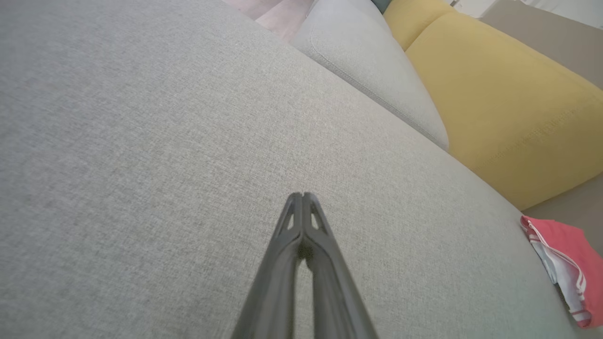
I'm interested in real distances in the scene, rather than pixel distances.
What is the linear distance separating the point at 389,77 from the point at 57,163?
0.712 meters

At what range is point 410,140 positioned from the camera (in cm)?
37.7

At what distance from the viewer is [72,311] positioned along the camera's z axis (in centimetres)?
9.8

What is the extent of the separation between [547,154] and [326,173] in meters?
0.730

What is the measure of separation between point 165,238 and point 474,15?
7.192 ft

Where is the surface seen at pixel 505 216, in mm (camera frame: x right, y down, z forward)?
(382, 69, 416)

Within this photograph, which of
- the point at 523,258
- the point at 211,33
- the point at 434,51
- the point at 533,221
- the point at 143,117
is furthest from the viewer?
the point at 434,51

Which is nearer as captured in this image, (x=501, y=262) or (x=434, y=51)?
(x=501, y=262)

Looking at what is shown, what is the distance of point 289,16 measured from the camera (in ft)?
5.688

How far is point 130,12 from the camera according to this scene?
0.732ft

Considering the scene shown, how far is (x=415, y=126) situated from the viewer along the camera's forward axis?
0.654 m

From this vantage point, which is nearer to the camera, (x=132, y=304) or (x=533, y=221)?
(x=132, y=304)

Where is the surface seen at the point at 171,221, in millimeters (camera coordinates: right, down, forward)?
(-77, 25, 135)

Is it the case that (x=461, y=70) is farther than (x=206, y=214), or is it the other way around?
(x=461, y=70)

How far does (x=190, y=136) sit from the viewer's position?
0.168m

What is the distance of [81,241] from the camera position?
0.110 metres

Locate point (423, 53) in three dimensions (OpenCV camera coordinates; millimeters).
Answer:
(661, -686, 1223)

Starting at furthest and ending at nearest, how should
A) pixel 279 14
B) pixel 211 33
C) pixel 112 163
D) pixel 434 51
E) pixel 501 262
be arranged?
pixel 279 14 > pixel 434 51 > pixel 501 262 > pixel 211 33 > pixel 112 163

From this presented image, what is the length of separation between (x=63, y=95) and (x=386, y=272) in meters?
0.266

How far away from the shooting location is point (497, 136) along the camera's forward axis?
2.092 feet

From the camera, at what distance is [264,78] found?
258mm

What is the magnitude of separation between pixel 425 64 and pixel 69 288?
1428mm

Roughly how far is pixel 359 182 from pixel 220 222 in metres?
0.142
